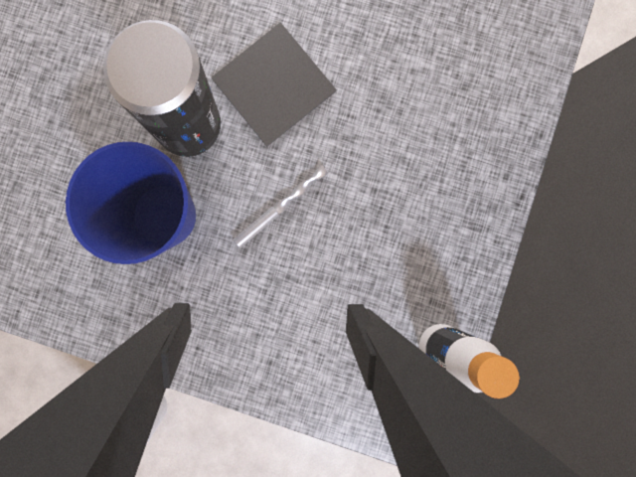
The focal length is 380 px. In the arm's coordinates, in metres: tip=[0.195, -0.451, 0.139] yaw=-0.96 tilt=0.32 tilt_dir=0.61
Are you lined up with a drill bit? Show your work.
Drill bit: pixel (277, 209)
Spot straight below the gripper: (269, 279)
Gap right in the image ≈ 0.008 m
Gap up in the image ≈ 0.068 m
Image right, in the arm's axes = (cos(yaw), sin(yaw)) = (cos(-0.96), sin(-0.96)) = (0.574, -0.819)
Image up, in the arm's axes = (-sin(yaw), cos(yaw)) = (0.819, 0.574)
Move = gap right * image right + gap up * image up = 0.008 * (0.574, -0.819) + 0.068 * (0.819, 0.574) = (0.060, 0.032) m
Goal = tip + move = (0.195, -0.451) + (0.060, 0.032) = (0.255, -0.419) m
Distance to move = sqrt(0.060^2 + 0.032^2) = 0.068 m
Lined up (within 0.02 m)? 0.068 >= 0.02, so no
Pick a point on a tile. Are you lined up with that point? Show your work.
Tile: pixel (273, 83)
Spot straight below the gripper: (269, 279)
Gap right in the image ≈ 0.005 m
Gap up in the image ≈ 0.192 m
Image right, in the arm's axes = (cos(yaw), sin(yaw)) = (cos(-0.96), sin(-0.96)) = (0.574, -0.819)
Image up, in the arm's axes = (-sin(yaw), cos(yaw)) = (0.819, 0.574)
Move = gap right * image right + gap up * image up = 0.005 * (0.574, -0.819) + 0.192 * (0.819, 0.574) = (0.160, 0.106) m
Goal = tip + move = (0.195, -0.451) + (0.160, 0.106) = (0.355, -0.345) m
Distance to move = sqrt(0.160^2 + 0.106^2) = 0.192 m
Lined up (within 0.02 m)? 0.192 >= 0.02, so no
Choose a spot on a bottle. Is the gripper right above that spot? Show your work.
Bottle: pixel (470, 360)
Spot straight below the gripper: (269, 279)
Gap right in the image ≈ 0.154 m
Gap up in the image ≈ -0.057 m
Image right, in the arm's axes = (cos(yaw), sin(yaw)) = (cos(-0.96), sin(-0.96)) = (0.574, -0.819)
Image up, in the arm's axes = (-sin(yaw), cos(yaw)) = (0.819, 0.574)
Move = gap right * image right + gap up * image up = 0.154 * (0.574, -0.819) + (-0.057) * (0.819, 0.574) = (0.042, -0.159) m
Goal = tip + move = (0.195, -0.451) + (0.042, -0.159) = (0.237, -0.610) m
Distance to move = sqrt(0.042^2 + (-0.159)^2) = 0.164 m
Lined up (within 0.02 m)? 0.164 >= 0.02, so no
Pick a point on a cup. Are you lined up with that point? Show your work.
Cup: pixel (128, 204)
Spot straight below the gripper: (269, 279)
Gap right in the image ≈ -0.132 m
Gap up in the image ≈ 0.072 m
Image right, in the arm's axes = (cos(yaw), sin(yaw)) = (cos(-0.96), sin(-0.96)) = (0.574, -0.819)
Image up, in the arm's axes = (-sin(yaw), cos(yaw)) = (0.819, 0.574)
Move = gap right * image right + gap up * image up = -0.132 * (0.574, -0.819) + 0.072 * (0.819, 0.574) = (-0.017, 0.149) m
Goal = tip + move = (0.195, -0.451) + (-0.017, 0.149) = (0.178, -0.302) m
Distance to move = sqrt((-0.017)^2 + 0.149^2) = 0.150 m
Lined up (within 0.02 m)? 0.150 >= 0.02, so no
